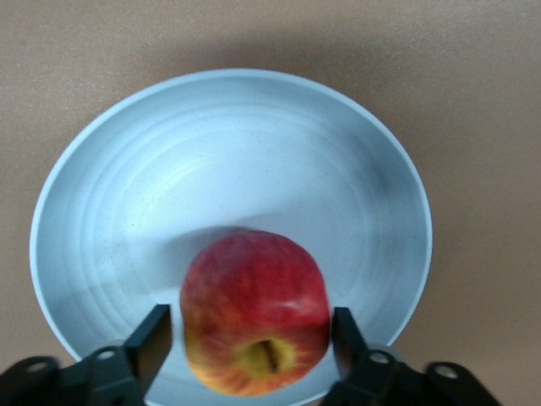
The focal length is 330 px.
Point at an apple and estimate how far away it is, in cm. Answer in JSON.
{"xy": [256, 309], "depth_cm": 12.6}
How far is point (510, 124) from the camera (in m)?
0.18
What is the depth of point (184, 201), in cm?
17.0
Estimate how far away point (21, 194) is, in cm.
16.3
